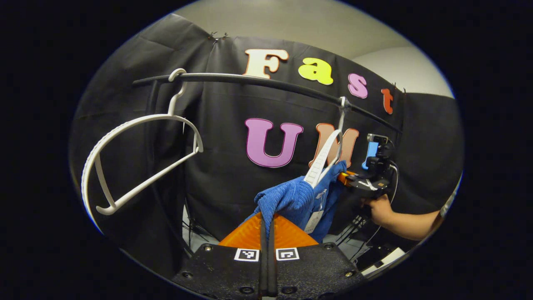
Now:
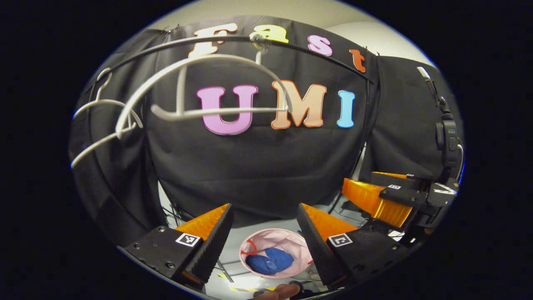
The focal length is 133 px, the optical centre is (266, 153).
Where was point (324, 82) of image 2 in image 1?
[358, 126]
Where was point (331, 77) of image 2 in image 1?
[364, 121]
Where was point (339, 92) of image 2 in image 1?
[368, 136]
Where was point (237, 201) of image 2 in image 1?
hidden
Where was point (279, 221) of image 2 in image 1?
hidden
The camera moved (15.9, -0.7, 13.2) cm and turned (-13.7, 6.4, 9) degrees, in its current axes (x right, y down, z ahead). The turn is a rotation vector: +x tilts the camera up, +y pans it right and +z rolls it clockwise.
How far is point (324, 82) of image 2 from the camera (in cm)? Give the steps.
Match in image 1: (358, 126)
Lens distortion: too large to triangulate
Depth by eye ≈ 57.7 cm
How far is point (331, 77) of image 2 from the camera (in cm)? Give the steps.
Match in image 1: (364, 121)
Lens distortion: too large to triangulate
Depth by eye ≈ 57.4 cm
